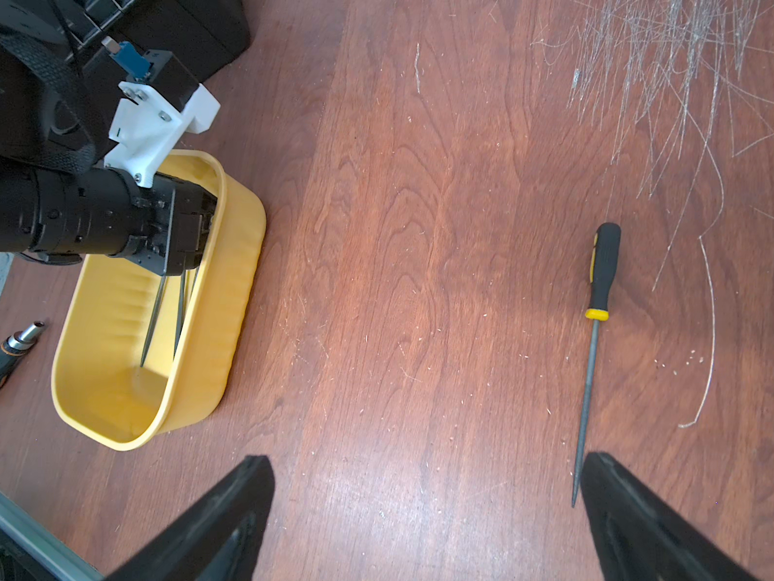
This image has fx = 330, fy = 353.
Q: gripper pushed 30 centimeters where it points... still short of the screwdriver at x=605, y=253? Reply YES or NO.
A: NO
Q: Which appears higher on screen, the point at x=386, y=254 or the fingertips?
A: the point at x=386, y=254
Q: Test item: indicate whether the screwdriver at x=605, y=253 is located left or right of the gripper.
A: right
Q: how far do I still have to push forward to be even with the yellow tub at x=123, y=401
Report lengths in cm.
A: 18.2
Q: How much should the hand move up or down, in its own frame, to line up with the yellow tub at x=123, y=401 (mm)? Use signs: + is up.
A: -154
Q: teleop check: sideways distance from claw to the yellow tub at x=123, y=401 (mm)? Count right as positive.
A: -308
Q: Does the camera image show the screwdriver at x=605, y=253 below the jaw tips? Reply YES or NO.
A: NO
